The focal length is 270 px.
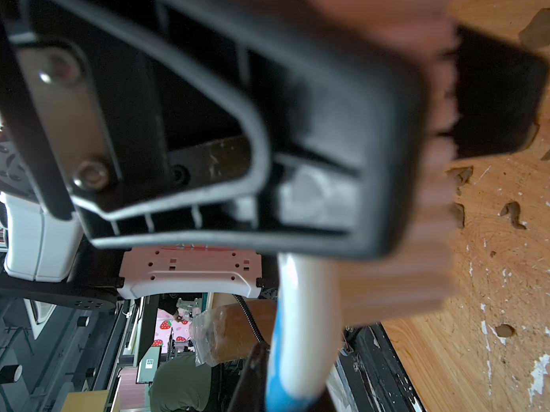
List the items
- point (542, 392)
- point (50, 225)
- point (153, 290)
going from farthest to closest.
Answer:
point (153, 290), point (50, 225), point (542, 392)

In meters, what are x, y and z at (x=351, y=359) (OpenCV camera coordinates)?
(0.117, 0.219, 0.404)

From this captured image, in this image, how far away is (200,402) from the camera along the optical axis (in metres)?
0.071

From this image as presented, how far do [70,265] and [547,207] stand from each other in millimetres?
456

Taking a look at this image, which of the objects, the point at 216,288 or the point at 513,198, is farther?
the point at 216,288

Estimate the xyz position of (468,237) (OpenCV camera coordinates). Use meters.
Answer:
(0.189, 0.028, 0.253)

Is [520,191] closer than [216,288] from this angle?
Yes

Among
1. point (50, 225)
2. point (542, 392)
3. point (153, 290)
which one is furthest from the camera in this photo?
point (153, 290)

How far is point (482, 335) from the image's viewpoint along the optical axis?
0.759 ft

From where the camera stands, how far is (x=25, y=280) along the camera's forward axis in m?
0.303

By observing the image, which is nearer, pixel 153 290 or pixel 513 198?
pixel 513 198

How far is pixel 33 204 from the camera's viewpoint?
241 mm

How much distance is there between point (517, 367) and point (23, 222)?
1.437 feet

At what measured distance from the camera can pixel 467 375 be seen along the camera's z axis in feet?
0.786

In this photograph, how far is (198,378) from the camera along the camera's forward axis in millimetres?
2098

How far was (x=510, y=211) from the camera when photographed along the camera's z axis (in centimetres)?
21.8

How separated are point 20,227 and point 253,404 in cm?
30.3

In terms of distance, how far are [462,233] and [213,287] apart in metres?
0.316

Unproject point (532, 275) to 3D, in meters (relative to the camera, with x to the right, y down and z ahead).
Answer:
(0.201, 0.050, 0.201)

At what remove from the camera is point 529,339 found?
0.651 ft

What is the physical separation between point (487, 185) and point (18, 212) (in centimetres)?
42.8

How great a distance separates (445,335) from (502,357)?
52mm

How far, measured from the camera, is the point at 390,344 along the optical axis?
1.118ft
